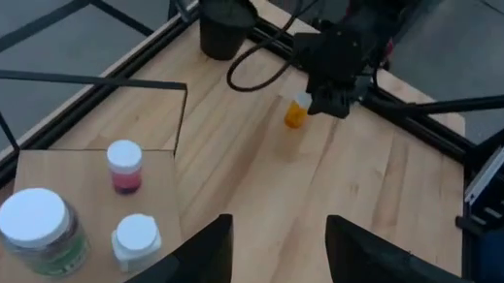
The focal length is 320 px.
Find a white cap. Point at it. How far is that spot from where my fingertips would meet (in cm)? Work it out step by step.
Where the fingertips would meet: pixel (284, 231), depth ≈ 11.0 cm
White cap: pixel (33, 213), depth ≈ 26.9 cm
Ahead = object depth − fingertip depth = 26.9 − 11.0 = 15.9 cm
Right of the fingertips ≈ -20.1 cm
Down from the fingertips ≈ 1.3 cm
Distance = √(ahead² + right² + down²) = √(15.9² + (-20.1)² + 1.3²) = 25.7 cm
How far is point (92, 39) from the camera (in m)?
1.726
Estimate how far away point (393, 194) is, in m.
0.640
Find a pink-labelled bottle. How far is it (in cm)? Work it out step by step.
Position in the image: (123, 153)
Edge pixels: (109, 166), (141, 166)
Apparent size = 141 − 109 = 32 px
True size ≈ 3.5 cm
Distance from the camera = focal length × true size / apparent size = 320 × 3.5 / 32 = 35.0 cm
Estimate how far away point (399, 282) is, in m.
0.063
